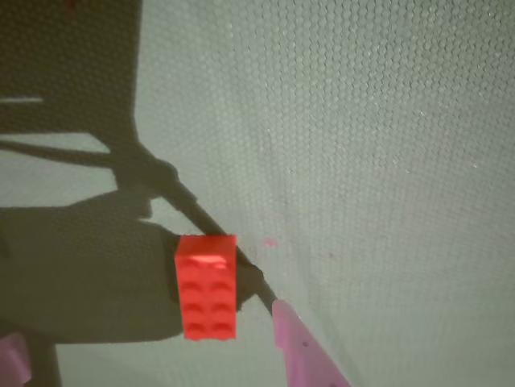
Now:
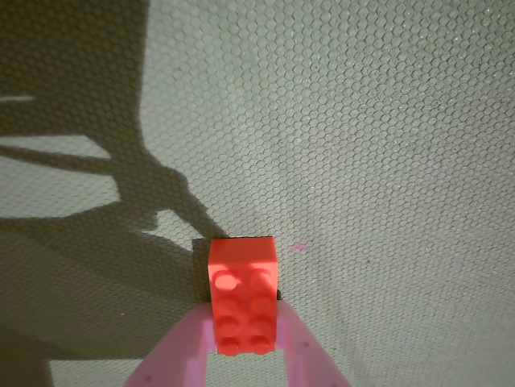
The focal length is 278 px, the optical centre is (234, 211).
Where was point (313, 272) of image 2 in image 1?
[283, 266]
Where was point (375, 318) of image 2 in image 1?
[343, 308]
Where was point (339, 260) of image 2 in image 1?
[306, 254]
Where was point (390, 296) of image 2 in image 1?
[355, 287]
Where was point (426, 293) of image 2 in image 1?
[387, 283]
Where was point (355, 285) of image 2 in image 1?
[322, 277]
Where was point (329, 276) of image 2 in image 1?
[298, 268]
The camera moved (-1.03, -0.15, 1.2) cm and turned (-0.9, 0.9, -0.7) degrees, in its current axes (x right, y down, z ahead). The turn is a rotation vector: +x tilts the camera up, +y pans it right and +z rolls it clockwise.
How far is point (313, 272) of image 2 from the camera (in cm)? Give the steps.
In image 1: (283, 266)
Lens distortion: small
Corrected for the turn = (283, 266) rotated by (0.9, -0.9, 0.7) degrees = (278, 262)
Shift in x = 278 - 313 = -35 px
Pixels from centre = 278 - 234 = 44 px
Depth = (focal length * move right - pixels from centre * move ahead) / shift = (278 * (-1.03) - 44 * 1.2) / (-35) = (-286.34 - 52.8) / (-35) = -339.14 / (-35) = 9.7 cm
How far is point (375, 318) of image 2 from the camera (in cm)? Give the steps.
In image 1: (343, 308)
Lens distortion: small
Corrected for the turn = (343, 308) rotated by (0.9, -0.9, 0.7) degrees = (336, 304)
Shift in x = 336 - 375 = -39 px
Pixels from centre = 336 - 234 = 102 px
Depth = (focal length * move right - pixels from centre * move ahead) / shift = (278 * (-1.03) - 102 * 1.2) / (-39) = (-286.34 - 122.4) / (-39) = -408.74 / (-39) = 10.5 cm
